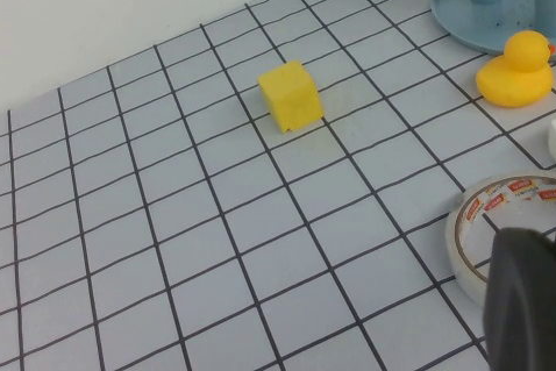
Q1. To bring the yellow cube seen at (289, 88) horizontally closer to the yellow duck, is moving it rightward in the image the wrong way?
A1. no

Q2. To hold on to the yellow duck with a single half-width crop, which side should I cut away, right or left?
A2. left

Q3. Measured horizontally, which side edge of the photo is a shorter distance from the tape roll: left or right?
A3. right

Q4. After rotating the photo 90 degrees clockwise, is the tape roll lower or higher than the yellow cube seen at (289, 88)?
A4. lower

